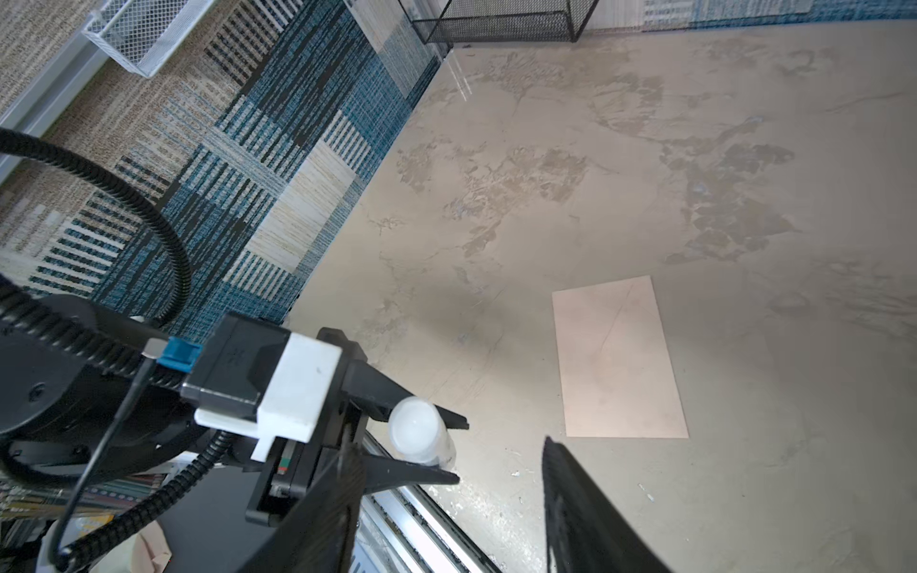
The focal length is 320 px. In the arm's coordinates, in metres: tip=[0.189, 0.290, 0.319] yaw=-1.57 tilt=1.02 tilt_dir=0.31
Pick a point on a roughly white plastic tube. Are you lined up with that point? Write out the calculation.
Roughly white plastic tube: pixel (418, 434)
Spot straight below the gripper: (579, 463)
Offset right in the picture ~ -0.044 m
Offset up in the picture ~ 0.012 m
Picture right, in the arm's axes = (cos(yaw), sin(yaw)) = (cos(-1.57), sin(-1.57)) = (0.001, -1.000)
Picture up, in the arm's axes = (-sin(yaw), cos(yaw)) = (1.000, 0.001)
Move = offset right * picture right + offset up * picture up = -0.044 * (0.001, -1.000) + 0.012 * (1.000, 0.001) = (0.012, 0.044) m
Target = tip + move = (0.189, 0.290) + (0.012, 0.044) = (0.201, 0.334) m
Distance to move = sqrt(0.012**2 + 0.044**2) = 0.046 m
Lined up (within 0.02 m)? 0.046 >= 0.02, so no
